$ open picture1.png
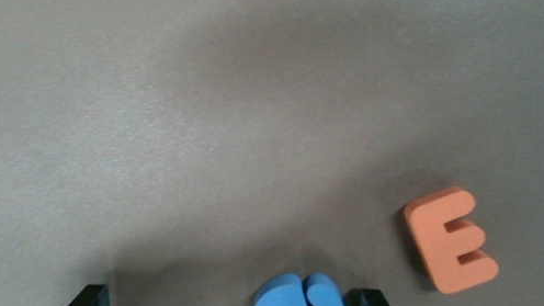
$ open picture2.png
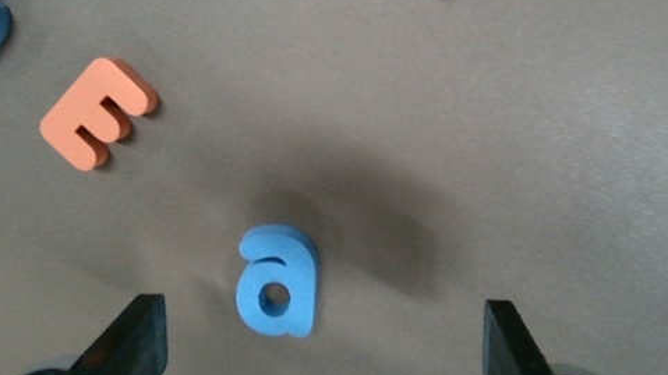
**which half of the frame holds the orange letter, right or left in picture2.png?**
Left.

